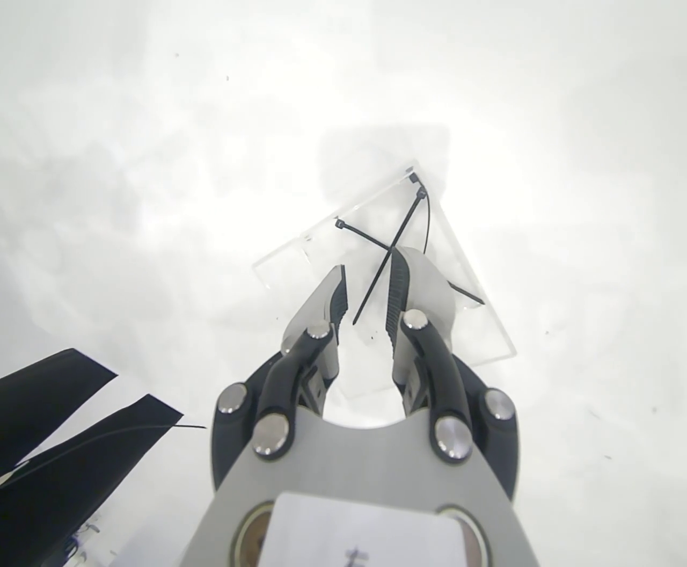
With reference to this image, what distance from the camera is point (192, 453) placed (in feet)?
5.482

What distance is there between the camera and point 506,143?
0.367 ft

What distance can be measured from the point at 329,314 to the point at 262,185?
0.100 m

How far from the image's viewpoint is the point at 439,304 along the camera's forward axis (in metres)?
0.092

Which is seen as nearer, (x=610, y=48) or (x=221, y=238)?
(x=610, y=48)

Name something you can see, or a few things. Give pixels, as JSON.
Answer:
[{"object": "clear plate", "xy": [472, 333]}]

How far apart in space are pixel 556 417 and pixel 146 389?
0.384 meters

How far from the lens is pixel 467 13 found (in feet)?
0.329

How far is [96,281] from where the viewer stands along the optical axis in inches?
8.59

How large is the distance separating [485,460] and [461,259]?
0.094 m

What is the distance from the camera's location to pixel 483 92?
0.353ft

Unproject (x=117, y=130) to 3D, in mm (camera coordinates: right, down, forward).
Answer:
(-163, -89, 158)

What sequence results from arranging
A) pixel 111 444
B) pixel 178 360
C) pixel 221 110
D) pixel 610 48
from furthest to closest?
pixel 111 444 → pixel 178 360 → pixel 221 110 → pixel 610 48

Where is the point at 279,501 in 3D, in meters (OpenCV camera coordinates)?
(-0.017, 0.047, 0.048)

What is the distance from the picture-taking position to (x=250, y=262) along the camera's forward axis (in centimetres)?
17.0

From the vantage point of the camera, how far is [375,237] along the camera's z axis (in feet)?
0.466

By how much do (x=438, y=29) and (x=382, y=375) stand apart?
0.198m

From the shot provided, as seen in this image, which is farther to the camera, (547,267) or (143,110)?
(143,110)
